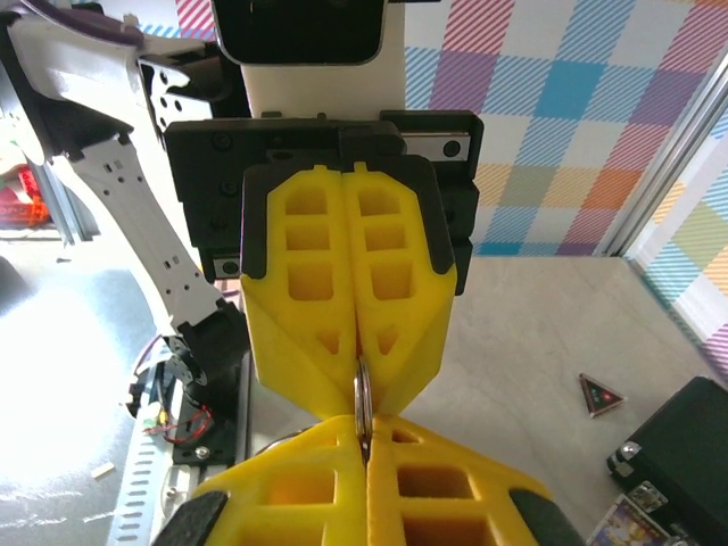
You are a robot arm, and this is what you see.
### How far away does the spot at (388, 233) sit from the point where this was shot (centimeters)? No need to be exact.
Measured from the camera, the spot at (388, 233) is 11 cm away.

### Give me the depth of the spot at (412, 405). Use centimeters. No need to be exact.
The z-distance from the camera to the spot at (412, 405) is 59 cm.

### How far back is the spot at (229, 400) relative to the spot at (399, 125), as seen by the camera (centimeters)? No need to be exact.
The spot at (229, 400) is more remote from the camera than the spot at (399, 125) by 40 cm.

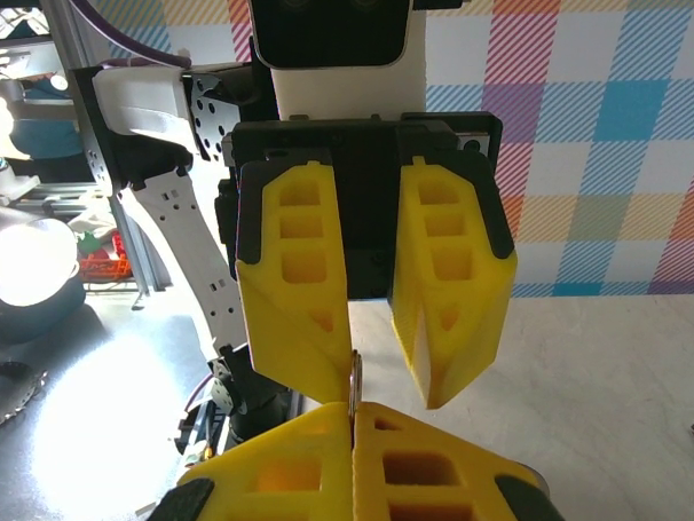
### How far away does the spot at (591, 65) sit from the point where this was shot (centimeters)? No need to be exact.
Measured from the camera, the spot at (591, 65) is 62 cm away.

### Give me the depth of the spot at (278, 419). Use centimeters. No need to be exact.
The z-distance from the camera to the spot at (278, 419) is 51 cm.

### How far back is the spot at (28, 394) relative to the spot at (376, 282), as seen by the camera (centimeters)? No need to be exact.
The spot at (28, 394) is more remote from the camera than the spot at (376, 282) by 44 cm.

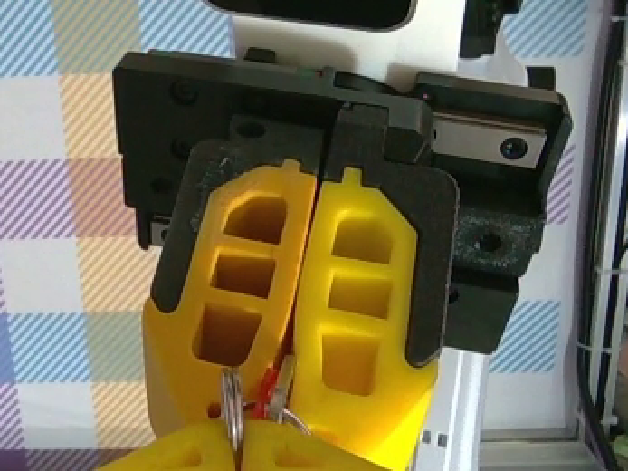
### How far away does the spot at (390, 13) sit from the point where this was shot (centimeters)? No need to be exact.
Measured from the camera, the spot at (390, 13) is 13 cm away.

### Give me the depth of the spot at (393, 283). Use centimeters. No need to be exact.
The z-distance from the camera to the spot at (393, 283) is 13 cm.

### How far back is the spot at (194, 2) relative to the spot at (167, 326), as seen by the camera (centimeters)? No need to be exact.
The spot at (194, 2) is more remote from the camera than the spot at (167, 326) by 55 cm.

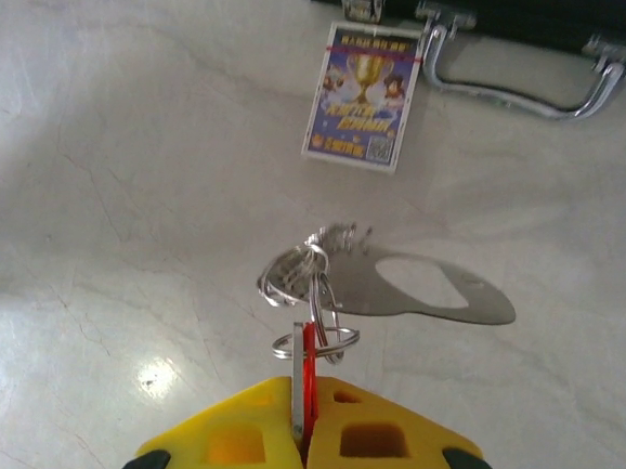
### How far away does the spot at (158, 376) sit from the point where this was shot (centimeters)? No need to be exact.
Measured from the camera, the spot at (158, 376) is 30 cm away.

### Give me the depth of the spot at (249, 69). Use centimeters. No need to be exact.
The z-distance from the camera to the spot at (249, 69) is 30 cm.

